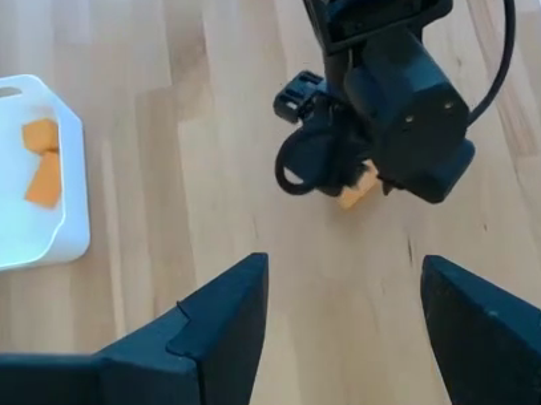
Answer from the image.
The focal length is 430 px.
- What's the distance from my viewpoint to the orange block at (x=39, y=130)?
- 49.1 cm.
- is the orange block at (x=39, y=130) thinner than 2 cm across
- Nope.
